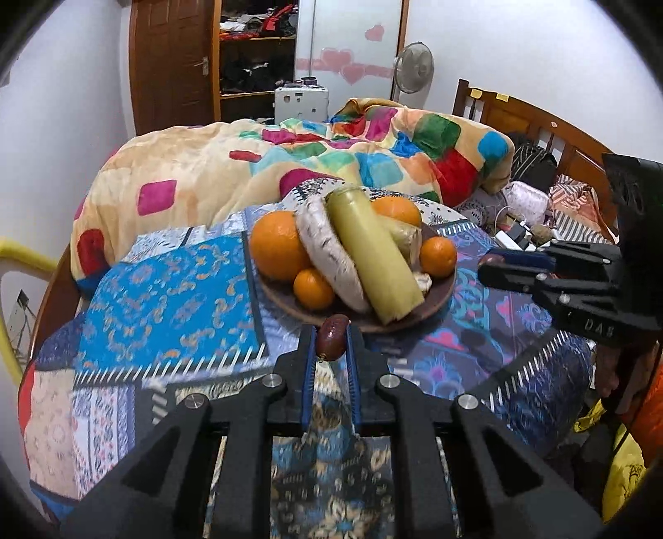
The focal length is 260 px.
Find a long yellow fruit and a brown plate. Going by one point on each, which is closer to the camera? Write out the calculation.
Long yellow fruit: at (388, 279), depth ≈ 16.6 cm
Brown plate: at (279, 292), depth ≈ 20.4 cm
Depths: 16.6 < 20.4
Closer to the camera: long yellow fruit
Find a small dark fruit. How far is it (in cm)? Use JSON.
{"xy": [330, 343], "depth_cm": 11.4}
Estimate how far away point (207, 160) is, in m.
0.495
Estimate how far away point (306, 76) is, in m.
1.555
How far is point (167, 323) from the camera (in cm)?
19.0
